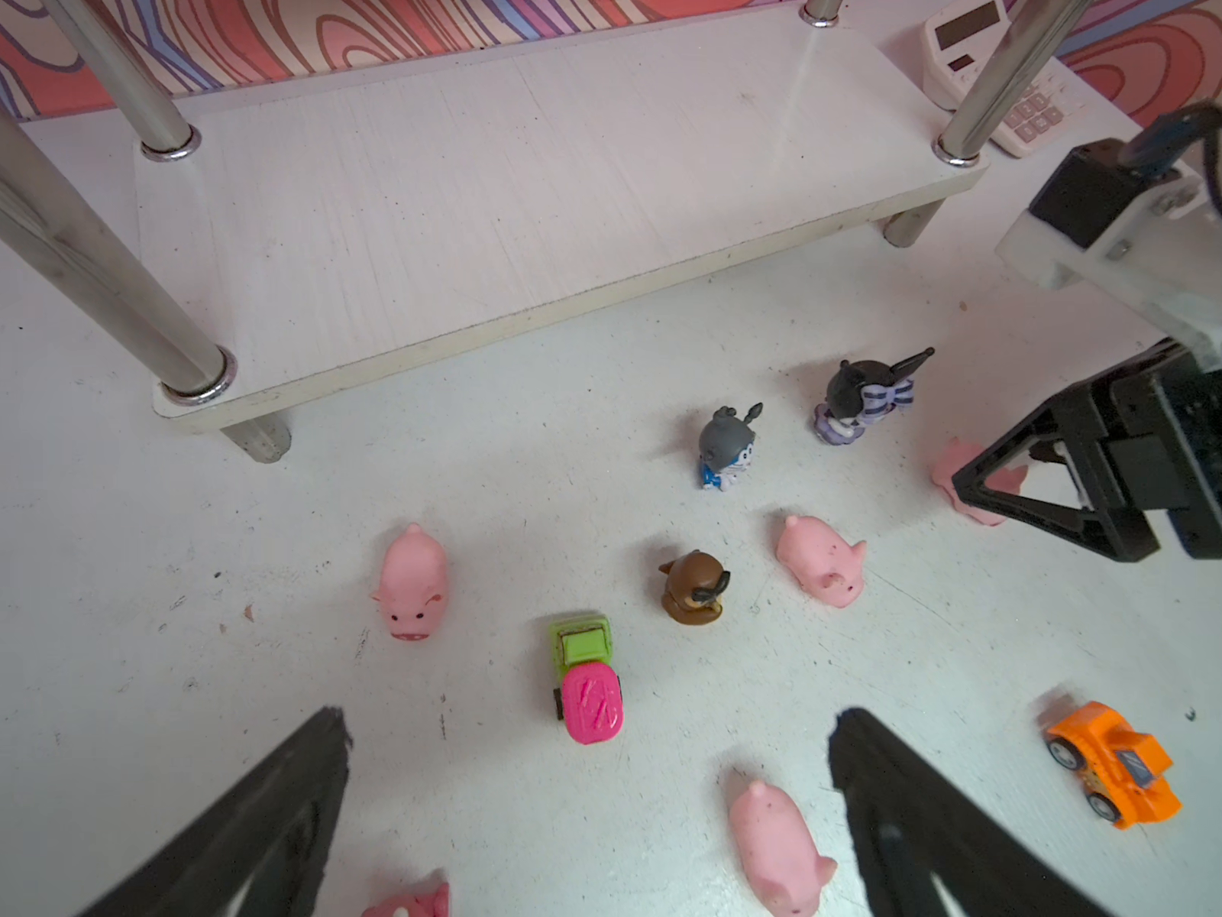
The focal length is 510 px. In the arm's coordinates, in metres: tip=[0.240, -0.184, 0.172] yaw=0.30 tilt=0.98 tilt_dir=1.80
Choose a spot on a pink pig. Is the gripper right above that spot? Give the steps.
Pink pig: at (816, 555)
Going straight down, the gripper lands at: (553, 748)
Error right in the picture ≈ 0.129 m
Error up in the picture ≈ 0.079 m
Picture right, in the arm's axes = (cos(yaw), sin(yaw)) = (cos(0.30), sin(0.30)) = (0.955, 0.296)
Picture up, in the arm's axes = (-sin(yaw), cos(yaw)) = (-0.296, 0.955)
Move = error right · picture right + error up · picture up = 0.129 · (0.955, 0.296) + 0.079 · (-0.296, 0.955) = (0.100, 0.114) m
New position = tip + move = (0.240, -0.184) + (0.100, 0.114) = (0.340, -0.070) m
Length of the move = √(0.100² + 0.114²) = 0.152 m
Lined up (within 0.02 m)? 0.152 ≥ 0.02, so no
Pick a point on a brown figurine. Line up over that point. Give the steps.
Brown figurine: at (699, 578)
Going straight down, the gripper lands at: (553, 748)
Error right in the picture ≈ 0.062 m
Error up in the picture ≈ 0.062 m
Picture right, in the arm's axes = (cos(yaw), sin(yaw)) = (cos(0.30), sin(0.30)) = (0.955, 0.296)
Picture up, in the arm's axes = (-sin(yaw), cos(yaw)) = (-0.296, 0.955)
Move = error right · picture right + error up · picture up = 0.062 · (0.955, 0.296) + 0.062 · (-0.296, 0.955) = (0.041, 0.078) m
New position = tip + move = (0.240, -0.184) + (0.041, 0.078) = (0.281, -0.106) m
Length of the move = √(0.041² + 0.078²) = 0.088 m
Lined up before moving (within 0.02 m)? 0.088 ≥ 0.02, so no
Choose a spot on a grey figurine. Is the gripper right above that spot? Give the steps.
Grey figurine: at (725, 444)
Going straight down, the gripper lands at: (553, 748)
Error right in the picture ≈ 0.083 m
Error up in the picture ≈ 0.128 m
Picture right, in the arm's axes = (cos(yaw), sin(yaw)) = (cos(0.30), sin(0.30)) = (0.955, 0.296)
Picture up, in the arm's axes = (-sin(yaw), cos(yaw)) = (-0.296, 0.955)
Move = error right · picture right + error up · picture up = 0.083 · (0.955, 0.296) + 0.128 · (-0.296, 0.955) = (0.041, 0.147) m
New position = tip + move = (0.240, -0.184) + (0.041, 0.147) = (0.281, -0.037) m
Length of the move = √(0.041² + 0.147²) = 0.153 m
Lined up (within 0.02 m)? 0.153 ≥ 0.02, so no
